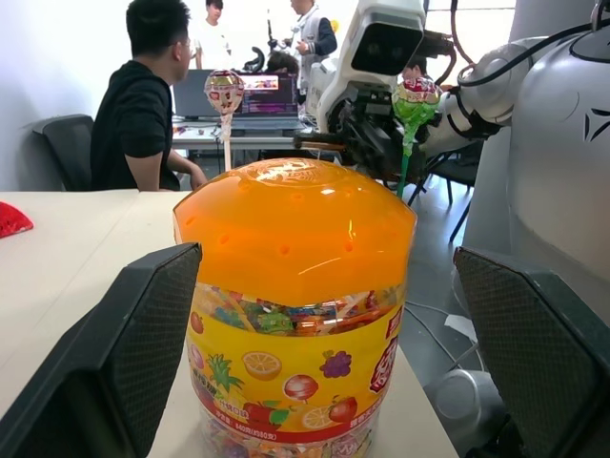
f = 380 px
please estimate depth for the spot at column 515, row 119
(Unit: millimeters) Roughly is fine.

340

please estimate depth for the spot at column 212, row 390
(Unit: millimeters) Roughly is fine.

200

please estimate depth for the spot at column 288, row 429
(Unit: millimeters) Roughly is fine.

191

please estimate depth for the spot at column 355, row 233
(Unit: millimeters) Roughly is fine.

171

